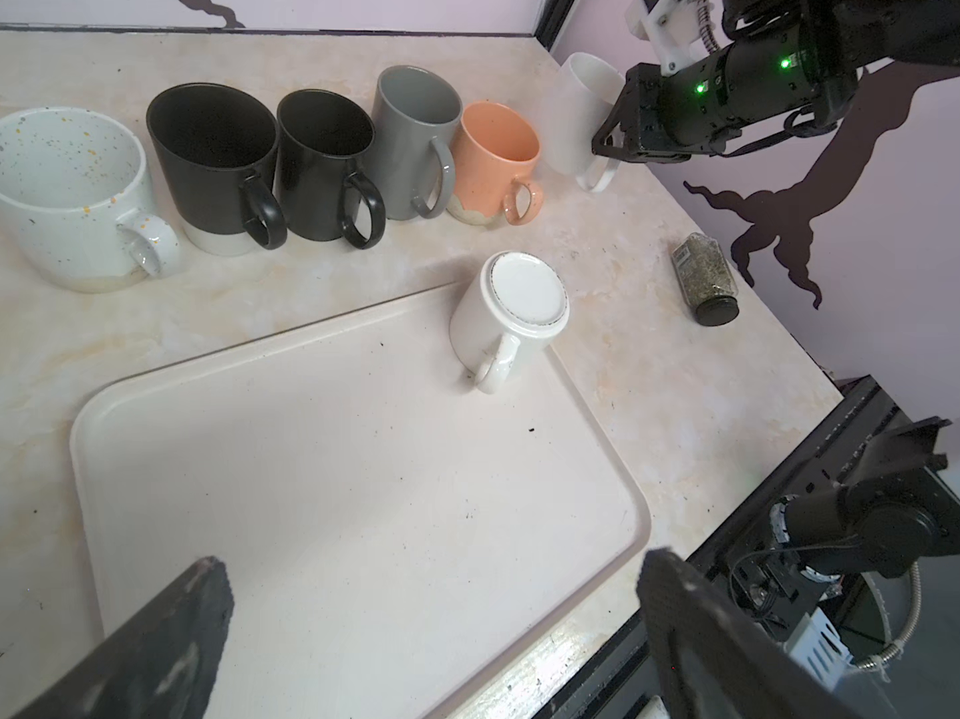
Q1. Check the length of the white mug seen at <512, 313>.
[A] 6.0 cm
[B] 3.3 cm
[C] 10.8 cm
A1. [C]

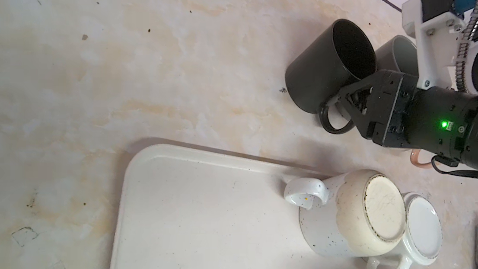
Q2. Check the length of the black mug seen at <338, 60>.
[A] 7.8 cm
[B] 12.3 cm
A2. [B]

